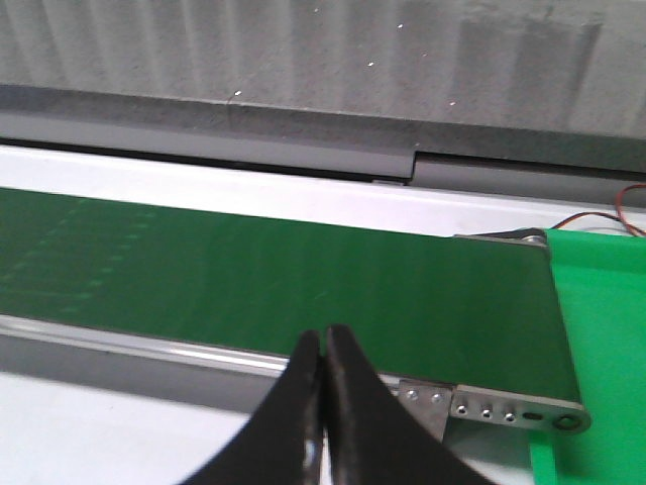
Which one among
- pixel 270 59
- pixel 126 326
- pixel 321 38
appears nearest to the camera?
pixel 126 326

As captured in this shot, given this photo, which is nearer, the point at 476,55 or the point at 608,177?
the point at 608,177

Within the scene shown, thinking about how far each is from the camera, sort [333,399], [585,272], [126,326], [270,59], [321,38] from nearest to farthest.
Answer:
[333,399], [126,326], [585,272], [270,59], [321,38]

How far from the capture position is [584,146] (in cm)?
53.5

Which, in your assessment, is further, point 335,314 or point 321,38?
point 321,38

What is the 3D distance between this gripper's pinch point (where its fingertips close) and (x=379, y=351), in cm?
22.7

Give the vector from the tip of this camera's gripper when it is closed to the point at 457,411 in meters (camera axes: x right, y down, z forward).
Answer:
(0.084, 0.083, 0.200)

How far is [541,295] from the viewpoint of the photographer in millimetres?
374

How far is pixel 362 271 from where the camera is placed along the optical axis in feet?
1.299

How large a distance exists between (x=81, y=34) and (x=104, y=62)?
0.498ft

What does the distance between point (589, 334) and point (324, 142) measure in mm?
345

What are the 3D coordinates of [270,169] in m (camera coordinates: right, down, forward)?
(-0.065, -0.080, 0.644)

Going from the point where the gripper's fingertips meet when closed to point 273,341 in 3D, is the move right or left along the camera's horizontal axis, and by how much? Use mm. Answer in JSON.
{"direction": "left", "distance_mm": 35}

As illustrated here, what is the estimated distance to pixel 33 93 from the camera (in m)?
0.621

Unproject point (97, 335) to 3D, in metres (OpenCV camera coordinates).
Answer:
(-0.159, 0.075, 0.358)

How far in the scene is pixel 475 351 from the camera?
334 mm

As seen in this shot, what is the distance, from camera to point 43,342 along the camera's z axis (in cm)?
37.3

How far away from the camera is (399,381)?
0.321 m

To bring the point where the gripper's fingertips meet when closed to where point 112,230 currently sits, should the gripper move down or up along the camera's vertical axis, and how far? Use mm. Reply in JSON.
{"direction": "up", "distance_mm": 32}

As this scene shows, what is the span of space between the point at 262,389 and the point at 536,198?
41.3cm

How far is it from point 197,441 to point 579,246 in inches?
15.31

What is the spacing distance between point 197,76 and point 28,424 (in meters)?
0.451

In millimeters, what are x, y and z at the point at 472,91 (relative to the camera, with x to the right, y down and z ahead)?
(189, -172, 616)

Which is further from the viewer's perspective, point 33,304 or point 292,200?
point 292,200

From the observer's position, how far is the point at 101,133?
0.640 metres

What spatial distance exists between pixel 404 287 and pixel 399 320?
0.034 metres

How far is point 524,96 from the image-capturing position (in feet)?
1.978
